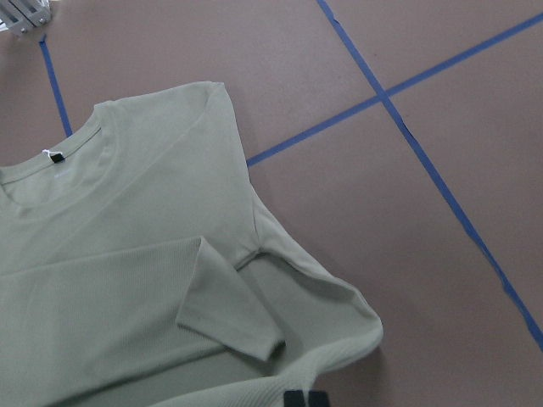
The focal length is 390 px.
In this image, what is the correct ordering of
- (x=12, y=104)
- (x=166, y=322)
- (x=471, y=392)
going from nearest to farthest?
1. (x=471, y=392)
2. (x=166, y=322)
3. (x=12, y=104)

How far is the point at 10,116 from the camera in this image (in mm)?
580

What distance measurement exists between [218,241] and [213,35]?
302 millimetres

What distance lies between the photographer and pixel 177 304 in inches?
17.63

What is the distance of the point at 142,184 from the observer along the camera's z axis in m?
0.505

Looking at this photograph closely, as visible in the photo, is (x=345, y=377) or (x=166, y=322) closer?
(x=345, y=377)

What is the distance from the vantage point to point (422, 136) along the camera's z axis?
0.463 meters

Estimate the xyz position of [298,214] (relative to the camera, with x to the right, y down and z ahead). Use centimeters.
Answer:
(3.0, 1.4, 46.0)

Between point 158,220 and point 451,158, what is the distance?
1.166 ft

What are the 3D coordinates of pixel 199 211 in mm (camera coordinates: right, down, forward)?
(-89, 11, 478)

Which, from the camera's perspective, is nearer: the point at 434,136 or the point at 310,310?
the point at 310,310

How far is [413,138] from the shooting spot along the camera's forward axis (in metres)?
0.464

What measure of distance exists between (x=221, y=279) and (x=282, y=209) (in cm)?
10.8

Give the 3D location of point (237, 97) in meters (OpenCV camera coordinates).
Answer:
(-0.047, -0.140, 0.523)

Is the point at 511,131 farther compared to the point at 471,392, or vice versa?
the point at 511,131

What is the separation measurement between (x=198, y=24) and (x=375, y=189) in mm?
354

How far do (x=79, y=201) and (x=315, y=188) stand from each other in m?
0.308

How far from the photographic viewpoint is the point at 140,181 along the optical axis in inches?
19.95

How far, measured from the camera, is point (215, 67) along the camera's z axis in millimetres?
543

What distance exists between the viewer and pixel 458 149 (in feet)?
1.479

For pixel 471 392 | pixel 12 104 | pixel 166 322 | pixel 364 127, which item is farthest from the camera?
pixel 12 104

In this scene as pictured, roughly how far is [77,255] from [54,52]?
13.07 inches

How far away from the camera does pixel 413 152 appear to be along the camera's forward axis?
1.506 feet
